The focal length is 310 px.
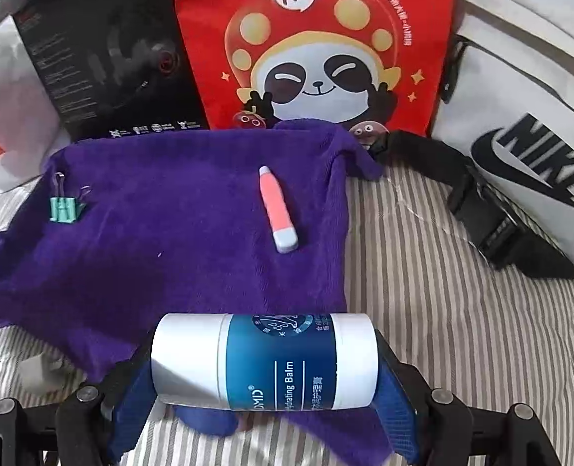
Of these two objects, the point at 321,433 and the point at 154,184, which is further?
the point at 154,184

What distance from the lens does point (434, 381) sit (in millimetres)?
162

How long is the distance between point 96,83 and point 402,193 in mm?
342

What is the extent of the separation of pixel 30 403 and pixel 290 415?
0.712ft

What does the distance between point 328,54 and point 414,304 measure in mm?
206

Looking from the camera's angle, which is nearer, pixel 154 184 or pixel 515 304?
pixel 515 304

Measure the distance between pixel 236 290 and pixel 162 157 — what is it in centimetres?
16.5

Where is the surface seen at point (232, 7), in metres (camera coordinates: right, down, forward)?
(-0.040, -0.186, 0.199)

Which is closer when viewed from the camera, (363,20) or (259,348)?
(259,348)

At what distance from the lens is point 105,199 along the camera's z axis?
276mm

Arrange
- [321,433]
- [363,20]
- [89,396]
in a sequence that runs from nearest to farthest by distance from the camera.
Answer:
[89,396] < [321,433] < [363,20]

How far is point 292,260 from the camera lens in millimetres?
218

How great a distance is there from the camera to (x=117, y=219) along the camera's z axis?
0.26 m

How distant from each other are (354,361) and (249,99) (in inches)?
9.78

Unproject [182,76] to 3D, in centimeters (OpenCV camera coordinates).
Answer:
(-10.2, -16.1, 26.8)

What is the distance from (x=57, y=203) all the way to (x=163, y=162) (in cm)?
12.7

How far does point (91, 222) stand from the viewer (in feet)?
0.85

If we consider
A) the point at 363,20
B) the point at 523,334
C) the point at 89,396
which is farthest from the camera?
the point at 363,20

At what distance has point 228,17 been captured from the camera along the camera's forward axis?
20.6cm

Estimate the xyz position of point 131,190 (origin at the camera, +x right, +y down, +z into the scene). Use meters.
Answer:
(-0.156, -0.045, 0.279)

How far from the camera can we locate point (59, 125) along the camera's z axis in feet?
1.05

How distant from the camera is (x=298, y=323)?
97mm

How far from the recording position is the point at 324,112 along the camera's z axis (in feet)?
0.88
